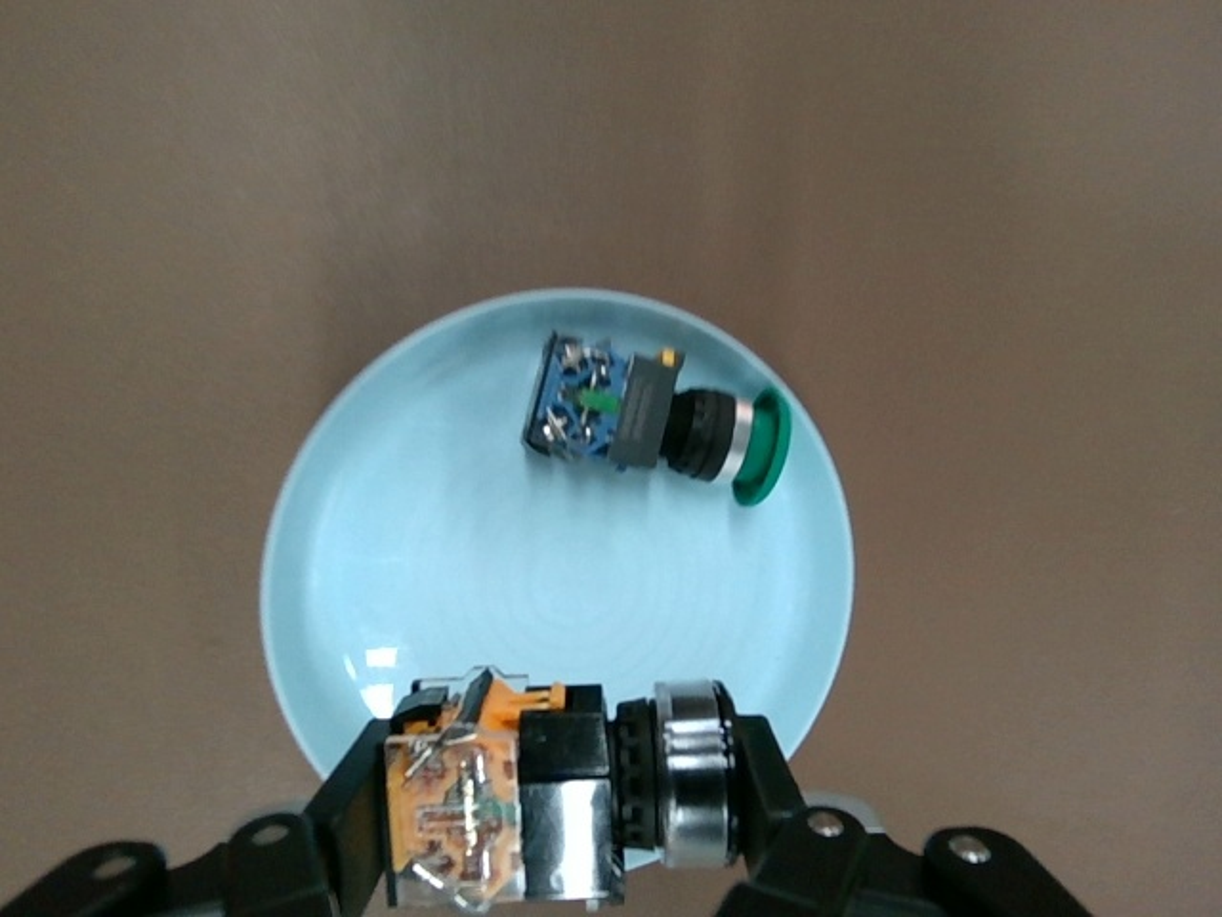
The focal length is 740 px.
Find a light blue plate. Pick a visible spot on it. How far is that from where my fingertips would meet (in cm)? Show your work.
Where the fingertips would meet: pixel (570, 746), depth ≈ 16.4 cm
Light blue plate: pixel (434, 549), depth ≈ 23.2 cm
Forward = object depth - fingertip depth = 23.2 - 16.4 = 6.8 cm
Right of the fingertips ≈ -4.7 cm
Down from the fingertips ≈ -3.6 cm
Total distance = sqrt(forward^2 + right^2 + down^2) = sqrt(6.8^2 + (-4.7)^2 + (-3.6)^2) = 9.0 cm
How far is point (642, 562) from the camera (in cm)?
24.8
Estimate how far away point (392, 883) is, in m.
0.13
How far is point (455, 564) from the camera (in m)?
0.23
